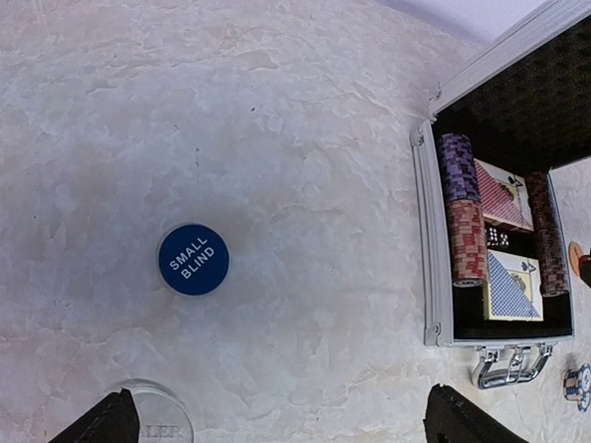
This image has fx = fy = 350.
sideways offset of the blue disc at 193,259 from fingertips = 56 mm to the left.
approach-axis distance from the fingertips to the blue disc at 193,259 = 142 mm.
